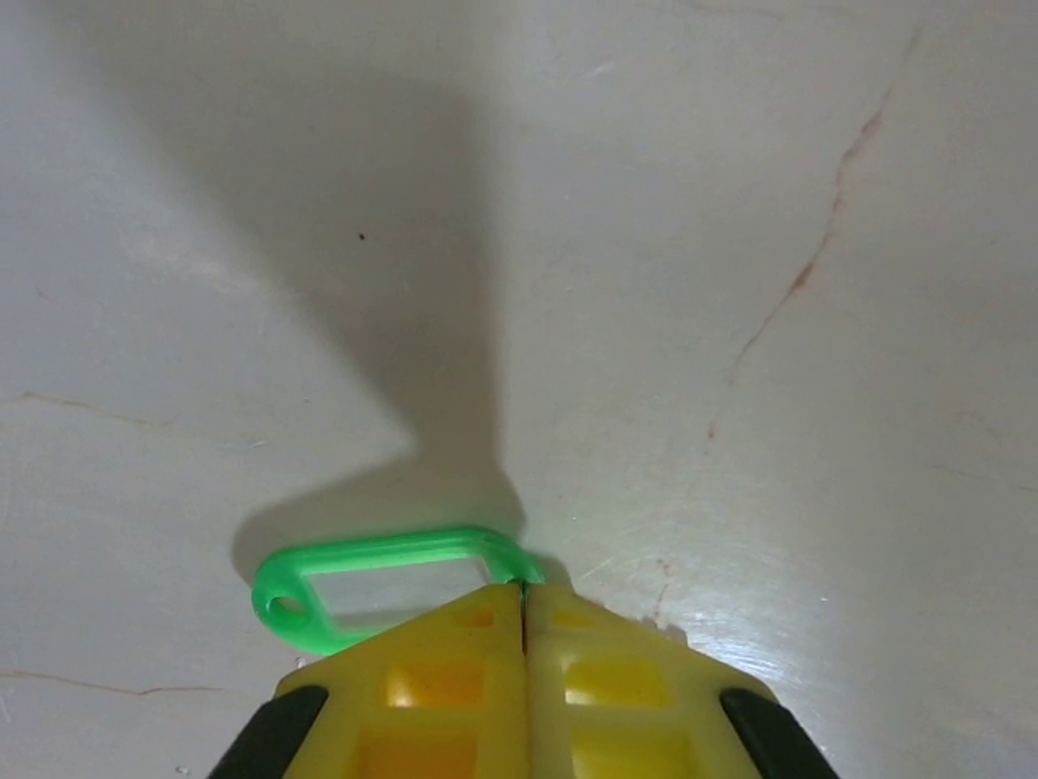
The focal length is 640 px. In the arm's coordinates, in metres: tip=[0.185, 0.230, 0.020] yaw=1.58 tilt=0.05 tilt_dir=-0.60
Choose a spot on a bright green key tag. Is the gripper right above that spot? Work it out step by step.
Bright green key tag: pixel (381, 572)
Going straight down, the gripper lands at: (526, 584)
Gap right in the image ≈ -0.024 m
Gap up in the image ≈ -0.001 m
Image right, in the arm's axes = (cos(yaw), sin(yaw)) = (cos(1.58), sin(1.58)) = (-0.009, 1.000)
Image up, in the arm's axes = (-sin(yaw), cos(yaw)) = (-1.000, -0.009)
Move = gap right · image right + gap up · image up = -0.024 · (-0.009, 1.000) + (-0.001) · (-1.000, -0.009) = (0.001, -0.024) m
Target = tip + move = (0.185, 0.230) + (0.001, -0.024) = (0.186, 0.206) m
Distance to move = √(0.001² + (-0.024)²) = 0.024 m
Lined up (within 0.02 m)? 0.024 ≥ 0.02, so no
